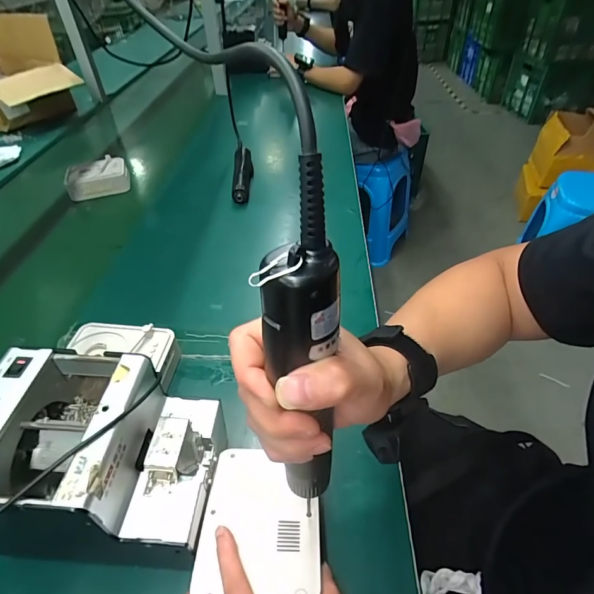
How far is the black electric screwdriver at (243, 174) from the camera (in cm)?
86.7
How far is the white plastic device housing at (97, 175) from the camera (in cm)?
86.9
